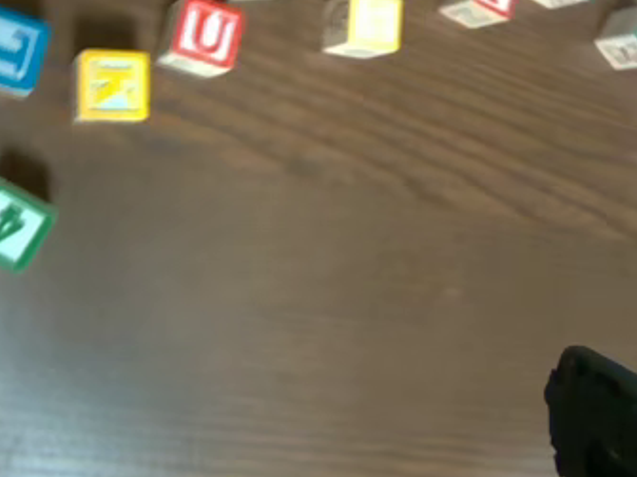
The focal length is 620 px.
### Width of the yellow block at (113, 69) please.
Roughly 3.1 cm.

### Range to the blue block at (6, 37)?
25.8 cm.

